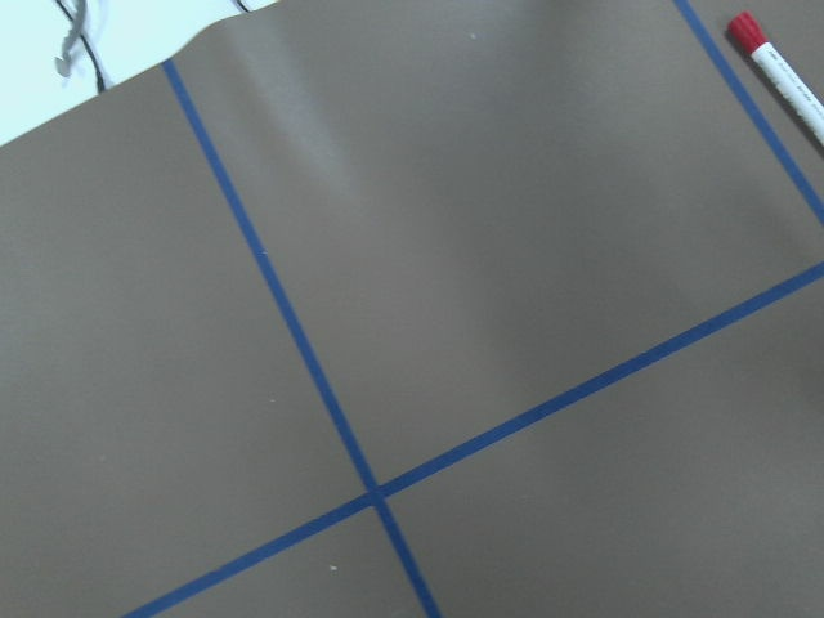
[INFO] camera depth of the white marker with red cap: 46.6 cm
